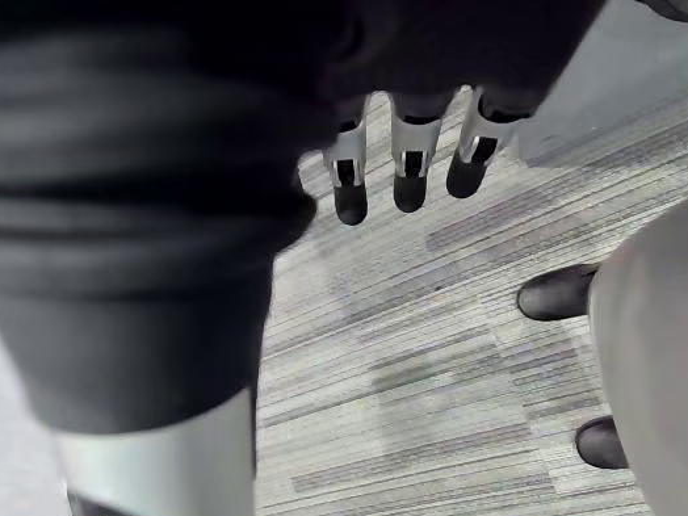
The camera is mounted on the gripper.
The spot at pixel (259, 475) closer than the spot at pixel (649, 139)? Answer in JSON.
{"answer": false}
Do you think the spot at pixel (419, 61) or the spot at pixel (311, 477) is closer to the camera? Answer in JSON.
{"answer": "spot at pixel (419, 61)"}
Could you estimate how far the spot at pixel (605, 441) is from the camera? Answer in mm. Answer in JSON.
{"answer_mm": 509}
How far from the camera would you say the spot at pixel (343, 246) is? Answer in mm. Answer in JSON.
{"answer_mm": 769}
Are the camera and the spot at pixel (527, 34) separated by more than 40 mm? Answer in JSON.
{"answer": true}
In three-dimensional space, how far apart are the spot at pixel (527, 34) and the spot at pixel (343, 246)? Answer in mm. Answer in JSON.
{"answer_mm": 711}
